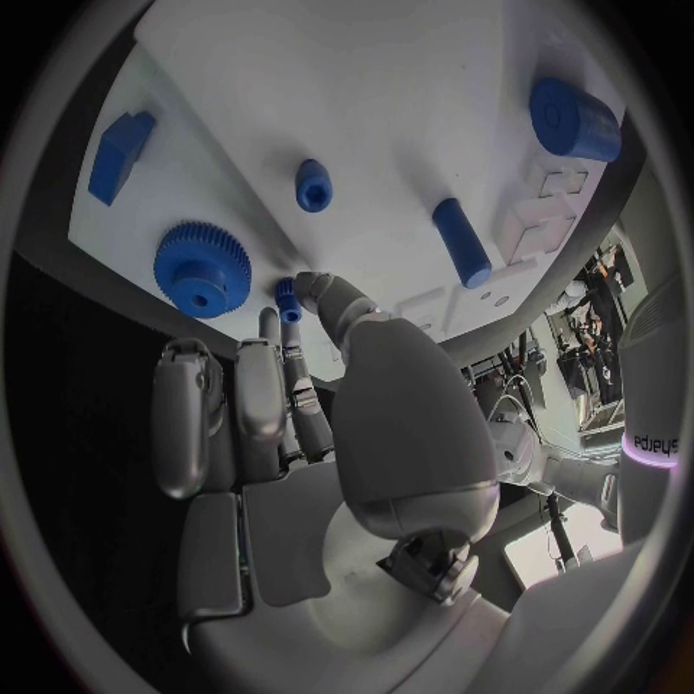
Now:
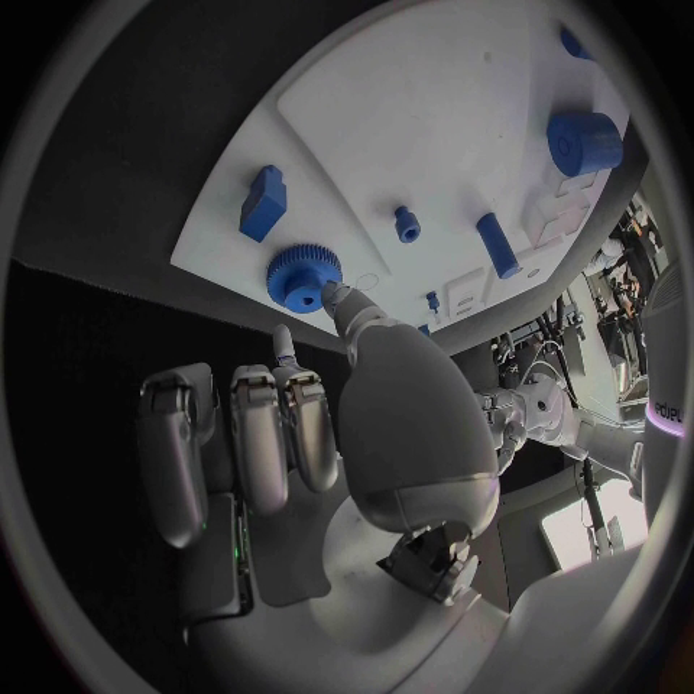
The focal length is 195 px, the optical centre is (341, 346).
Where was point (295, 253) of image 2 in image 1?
[184, 234]
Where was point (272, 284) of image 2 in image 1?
[158, 273]
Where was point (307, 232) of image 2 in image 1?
[194, 205]
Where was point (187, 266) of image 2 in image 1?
[81, 243]
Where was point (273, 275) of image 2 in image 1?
[158, 261]
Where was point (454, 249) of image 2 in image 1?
[403, 250]
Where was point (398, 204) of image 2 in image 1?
[303, 157]
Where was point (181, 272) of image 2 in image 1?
[81, 250]
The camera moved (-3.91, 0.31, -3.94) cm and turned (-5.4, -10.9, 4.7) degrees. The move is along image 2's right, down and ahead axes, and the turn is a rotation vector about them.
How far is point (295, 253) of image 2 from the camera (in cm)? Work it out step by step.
Same point in image 1: (184, 234)
Lens distortion: too large to triangulate
Depth ≈ 12.0 cm
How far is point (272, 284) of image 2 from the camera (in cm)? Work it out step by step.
Same point in image 1: (158, 273)
Lens distortion: too large to triangulate
Depth ≈ 13.2 cm
